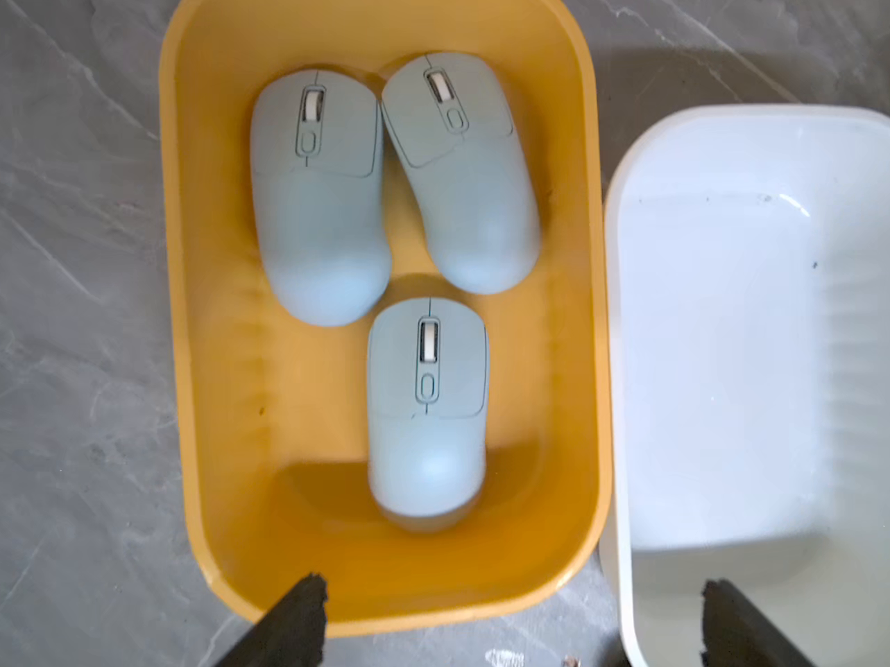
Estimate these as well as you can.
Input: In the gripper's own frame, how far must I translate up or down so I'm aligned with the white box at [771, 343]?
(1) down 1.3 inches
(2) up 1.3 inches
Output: 1
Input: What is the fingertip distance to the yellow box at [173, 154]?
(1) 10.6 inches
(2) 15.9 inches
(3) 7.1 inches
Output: 3
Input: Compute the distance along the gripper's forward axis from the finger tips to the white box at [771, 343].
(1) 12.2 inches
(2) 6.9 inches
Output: 2
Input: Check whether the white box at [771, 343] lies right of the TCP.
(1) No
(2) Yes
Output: 2
